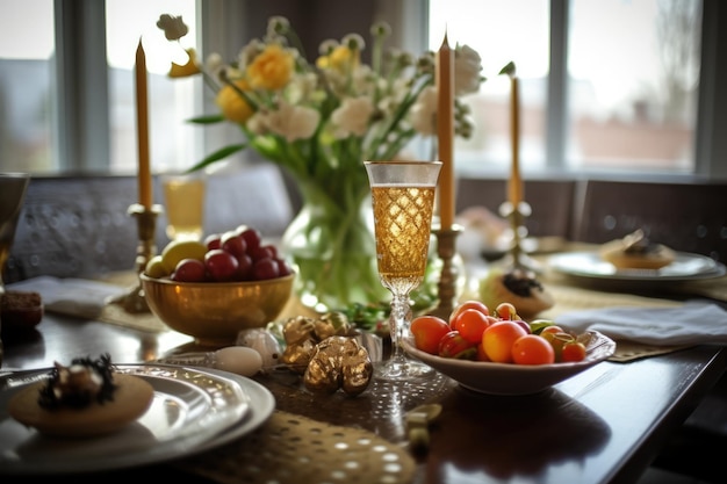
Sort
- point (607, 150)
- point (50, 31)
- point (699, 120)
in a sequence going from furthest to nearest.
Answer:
point (607, 150) > point (699, 120) > point (50, 31)

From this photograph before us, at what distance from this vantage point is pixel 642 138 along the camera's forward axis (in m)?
4.37

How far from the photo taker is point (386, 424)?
2.77 ft

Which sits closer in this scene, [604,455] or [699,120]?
[604,455]

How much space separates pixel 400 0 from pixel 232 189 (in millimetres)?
2207

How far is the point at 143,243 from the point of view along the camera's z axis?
57.9 inches

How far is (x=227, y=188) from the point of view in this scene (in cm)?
274

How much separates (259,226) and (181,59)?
143cm

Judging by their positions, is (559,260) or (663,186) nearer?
(559,260)

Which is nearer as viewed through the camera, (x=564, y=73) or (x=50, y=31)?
(x=50, y=31)

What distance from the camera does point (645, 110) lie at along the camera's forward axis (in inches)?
170

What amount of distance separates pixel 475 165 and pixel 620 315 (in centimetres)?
358

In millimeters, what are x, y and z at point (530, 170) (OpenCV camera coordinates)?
(957, -413, 4574)

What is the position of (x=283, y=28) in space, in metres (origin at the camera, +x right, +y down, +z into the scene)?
(-0.16, -0.42, 1.56)

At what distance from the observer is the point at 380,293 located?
4.94 feet

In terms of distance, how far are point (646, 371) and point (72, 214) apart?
1518 millimetres

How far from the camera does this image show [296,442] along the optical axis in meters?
0.79

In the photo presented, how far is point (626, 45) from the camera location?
4273 millimetres

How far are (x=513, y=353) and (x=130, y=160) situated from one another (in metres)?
2.98

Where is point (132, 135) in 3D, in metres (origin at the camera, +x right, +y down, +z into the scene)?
(-1.02, -0.47, 3.53)

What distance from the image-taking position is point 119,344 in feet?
4.03

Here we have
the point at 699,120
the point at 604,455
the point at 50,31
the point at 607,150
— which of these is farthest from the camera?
the point at 607,150

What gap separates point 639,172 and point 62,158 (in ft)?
9.68
